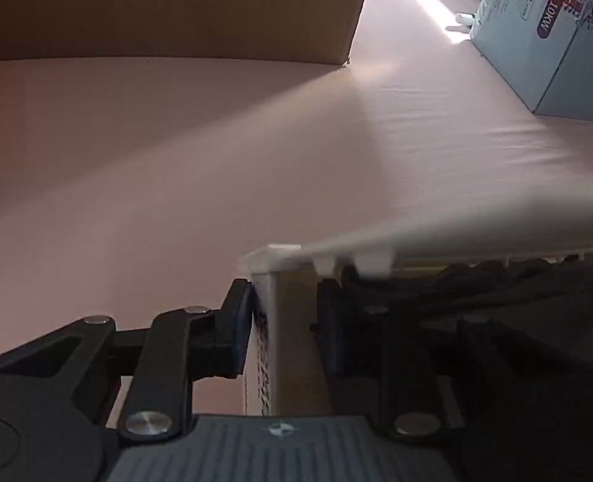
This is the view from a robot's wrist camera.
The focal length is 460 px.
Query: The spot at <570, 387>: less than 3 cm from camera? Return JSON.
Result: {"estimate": false}
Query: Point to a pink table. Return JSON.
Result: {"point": [158, 161]}
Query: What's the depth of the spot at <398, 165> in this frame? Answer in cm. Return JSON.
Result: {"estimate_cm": 37.8}
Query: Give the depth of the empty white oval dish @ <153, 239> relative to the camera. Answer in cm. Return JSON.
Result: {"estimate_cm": null}
